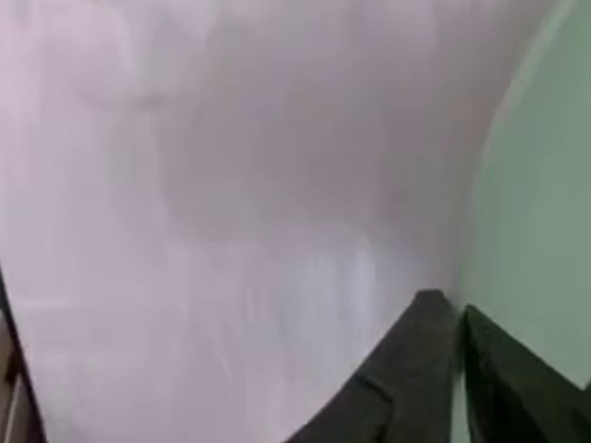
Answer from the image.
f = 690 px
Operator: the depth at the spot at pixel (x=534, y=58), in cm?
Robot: roughly 12.0 centimeters
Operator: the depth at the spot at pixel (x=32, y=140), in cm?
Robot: roughly 14.6 centimeters
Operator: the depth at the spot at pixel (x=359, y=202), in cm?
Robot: roughly 13.7 centimeters
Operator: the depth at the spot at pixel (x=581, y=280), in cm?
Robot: roughly 12.8 centimeters
